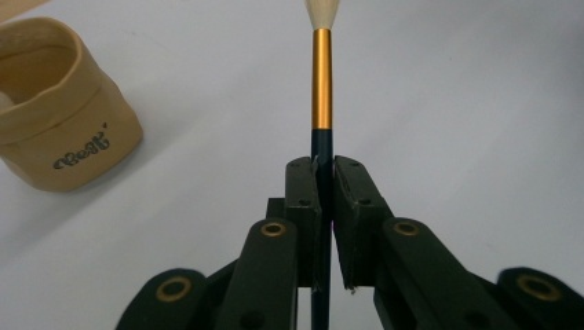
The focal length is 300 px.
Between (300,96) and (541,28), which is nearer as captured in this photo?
(300,96)

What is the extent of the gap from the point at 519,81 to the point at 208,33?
27.5 centimetres

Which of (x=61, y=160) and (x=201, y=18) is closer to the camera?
(x=61, y=160)

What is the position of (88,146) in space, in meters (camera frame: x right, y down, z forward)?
(-0.125, -0.012, 0.183)

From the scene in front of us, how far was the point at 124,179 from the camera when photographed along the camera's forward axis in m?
0.212

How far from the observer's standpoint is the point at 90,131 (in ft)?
0.584

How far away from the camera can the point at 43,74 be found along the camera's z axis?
193 mm

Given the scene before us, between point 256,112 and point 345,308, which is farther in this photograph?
point 256,112

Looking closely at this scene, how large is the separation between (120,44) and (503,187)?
1.098 ft

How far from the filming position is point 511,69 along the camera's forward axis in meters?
0.255

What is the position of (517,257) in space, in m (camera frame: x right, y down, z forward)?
(0.142, 0.059, 0.188)

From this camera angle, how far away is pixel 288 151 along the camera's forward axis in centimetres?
22.1

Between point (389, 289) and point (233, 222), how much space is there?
5.65 inches

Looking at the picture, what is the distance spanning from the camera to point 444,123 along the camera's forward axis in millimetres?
232

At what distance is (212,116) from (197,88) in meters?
0.032

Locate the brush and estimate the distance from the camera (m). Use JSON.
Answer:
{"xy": [320, 83], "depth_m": 0.089}

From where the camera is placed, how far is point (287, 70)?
255 mm

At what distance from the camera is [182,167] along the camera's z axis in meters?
0.216

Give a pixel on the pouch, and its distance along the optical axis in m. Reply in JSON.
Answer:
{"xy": [59, 131], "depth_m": 0.165}
